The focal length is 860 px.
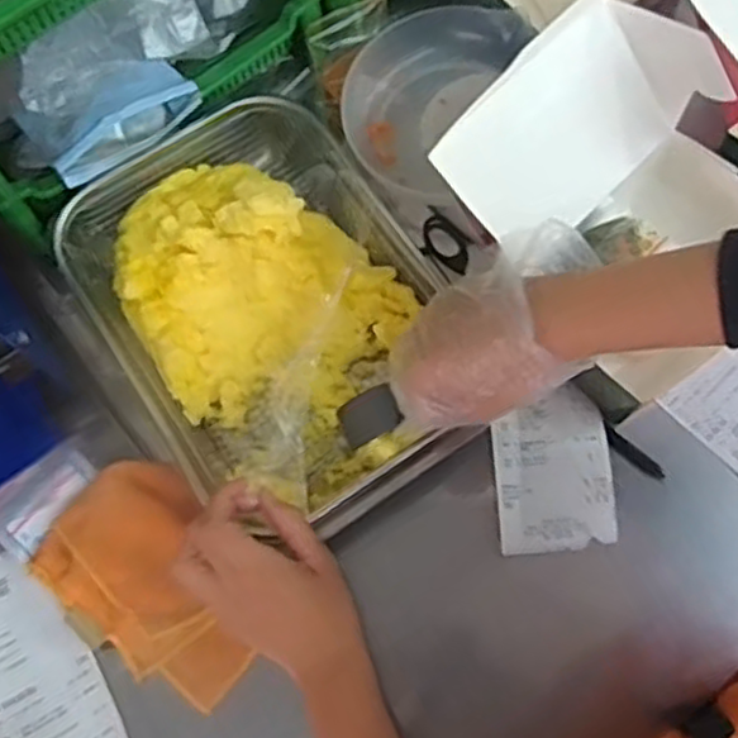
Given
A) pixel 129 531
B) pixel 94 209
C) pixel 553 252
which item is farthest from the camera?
pixel 94 209

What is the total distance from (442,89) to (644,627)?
41.9 centimetres

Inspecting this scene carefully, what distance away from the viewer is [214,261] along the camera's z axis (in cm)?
60.4

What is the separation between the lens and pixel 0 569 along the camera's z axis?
0.594m

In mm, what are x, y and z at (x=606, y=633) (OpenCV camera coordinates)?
(160, 177, 572)

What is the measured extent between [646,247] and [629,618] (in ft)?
0.812

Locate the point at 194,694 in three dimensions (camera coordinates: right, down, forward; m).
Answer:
(-0.114, 0.213, 0.566)

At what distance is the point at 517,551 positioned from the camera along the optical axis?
578mm

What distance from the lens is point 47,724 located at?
1.846 feet

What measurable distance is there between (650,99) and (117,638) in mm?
517

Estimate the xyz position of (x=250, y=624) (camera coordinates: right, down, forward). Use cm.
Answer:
(-7.1, 15.4, 51.8)

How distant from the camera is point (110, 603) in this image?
55.5 cm

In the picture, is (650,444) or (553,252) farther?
(650,444)

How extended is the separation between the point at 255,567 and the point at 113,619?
0.121 meters

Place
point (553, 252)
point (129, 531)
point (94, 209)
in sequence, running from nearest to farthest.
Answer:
point (553, 252) < point (129, 531) < point (94, 209)

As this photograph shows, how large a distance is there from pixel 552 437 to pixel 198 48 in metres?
0.383

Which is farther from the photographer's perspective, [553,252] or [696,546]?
[696,546]

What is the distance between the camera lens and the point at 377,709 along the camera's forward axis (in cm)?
49.8

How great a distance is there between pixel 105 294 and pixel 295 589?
262mm

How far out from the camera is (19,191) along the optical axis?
0.610 metres

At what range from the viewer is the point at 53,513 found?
1.934ft

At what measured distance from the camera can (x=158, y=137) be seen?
0.628m

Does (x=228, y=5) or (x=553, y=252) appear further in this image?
(x=228, y=5)
